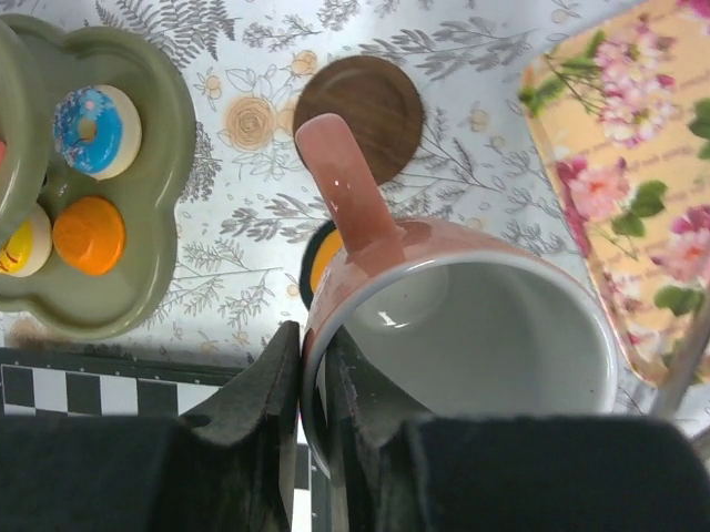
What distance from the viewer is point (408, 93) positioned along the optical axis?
1.048ft

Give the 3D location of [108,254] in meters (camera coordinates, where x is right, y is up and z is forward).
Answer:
(-0.197, 0.009, 0.367)

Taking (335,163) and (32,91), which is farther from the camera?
(32,91)

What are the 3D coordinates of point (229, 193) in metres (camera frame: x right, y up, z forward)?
(-0.096, 0.055, 0.357)

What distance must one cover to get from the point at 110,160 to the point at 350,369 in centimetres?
32.0

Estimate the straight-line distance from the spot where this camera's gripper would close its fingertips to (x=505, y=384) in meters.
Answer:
0.069

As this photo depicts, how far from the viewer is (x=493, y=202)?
319 mm

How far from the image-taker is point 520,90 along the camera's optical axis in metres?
0.302

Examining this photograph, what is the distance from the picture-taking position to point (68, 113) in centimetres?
33.9

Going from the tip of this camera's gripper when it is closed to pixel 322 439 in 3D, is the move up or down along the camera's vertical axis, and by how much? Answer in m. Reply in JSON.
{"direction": "down", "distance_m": 0.024}

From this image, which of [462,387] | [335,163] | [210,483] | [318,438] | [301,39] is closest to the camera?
[210,483]

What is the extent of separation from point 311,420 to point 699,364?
0.279 metres

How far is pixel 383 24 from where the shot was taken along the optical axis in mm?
323

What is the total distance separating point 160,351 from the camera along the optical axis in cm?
38.1

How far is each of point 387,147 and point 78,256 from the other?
0.823 ft

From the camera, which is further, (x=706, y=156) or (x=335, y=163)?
(x=706, y=156)

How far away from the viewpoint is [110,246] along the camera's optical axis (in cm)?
36.7

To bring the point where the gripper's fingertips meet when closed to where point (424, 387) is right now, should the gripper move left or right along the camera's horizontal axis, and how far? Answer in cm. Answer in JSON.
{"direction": "right", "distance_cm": 3.9}

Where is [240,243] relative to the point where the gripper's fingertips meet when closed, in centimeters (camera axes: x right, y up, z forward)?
(-7.4, 3.7, 21.0)

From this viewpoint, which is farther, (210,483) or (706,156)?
(706,156)

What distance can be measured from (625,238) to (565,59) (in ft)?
0.372

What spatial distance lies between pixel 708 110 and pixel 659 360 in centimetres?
14.7

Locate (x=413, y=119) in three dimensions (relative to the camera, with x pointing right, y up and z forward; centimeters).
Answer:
(3.7, 9.6, 32.0)

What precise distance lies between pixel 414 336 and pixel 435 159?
0.518ft

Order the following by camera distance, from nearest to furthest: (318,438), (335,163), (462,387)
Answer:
1. (318,438)
2. (335,163)
3. (462,387)

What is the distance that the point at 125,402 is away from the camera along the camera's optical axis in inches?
14.51

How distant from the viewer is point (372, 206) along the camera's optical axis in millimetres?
149
